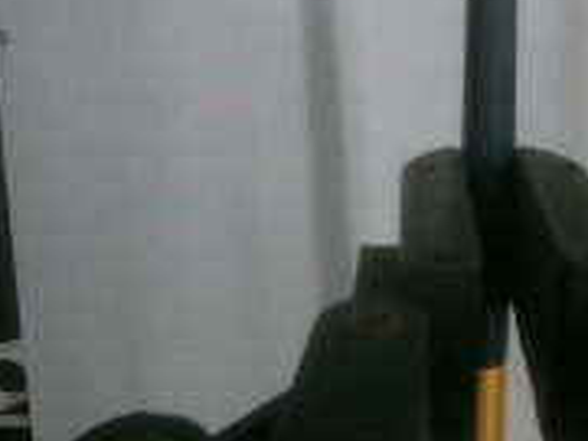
Give me the depth of the surface at <80, 174>.
[A] 16.7cm
[B] 5.6cm
[C] 9.7cm
[D] 28.7cm
-> [A] 16.7cm
Give me the depth of the surface at <99, 178>.
[A] 98.4cm
[B] 30.1cm
[C] 54.5cm
[D] 16.7cm
-> [D] 16.7cm
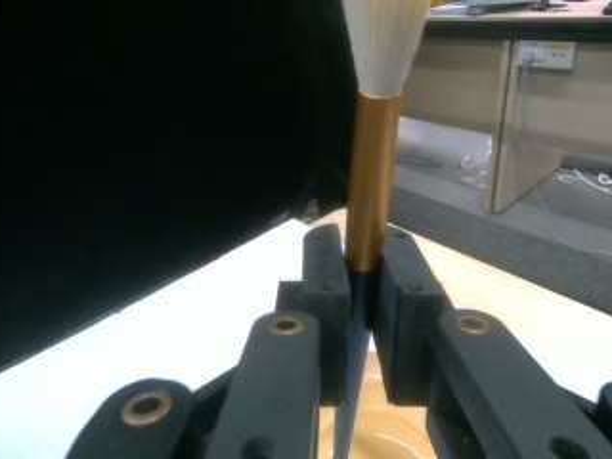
Give me the depth of the surface at <524, 169>.
[A] 78.4cm
[B] 117.8cm
[C] 176.8cm
-> [C] 176.8cm
Give me the depth of the surface at <515, 35>.
[A] 52.9cm
[B] 127.5cm
[C] 34.0cm
[D] 82.1cm
-> [B] 127.5cm
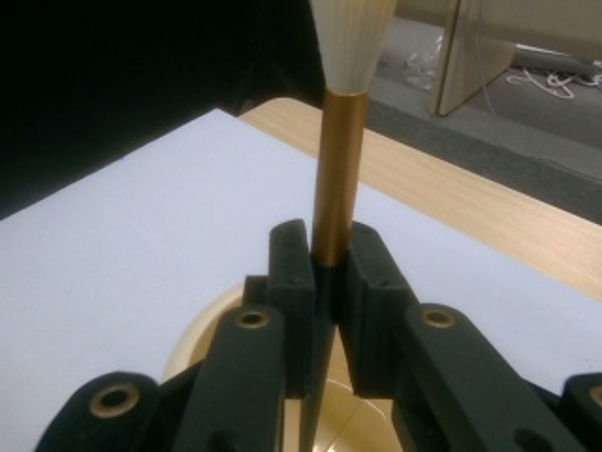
Give me the depth of the brush located at <339, 177>.
[A] 4.0cm
[B] 8.3cm
[C] 16.9cm
-> [B] 8.3cm
Give me the depth of the surface at <386, 370>.
[A] 7.9cm
[B] 4.8cm
-> [A] 7.9cm
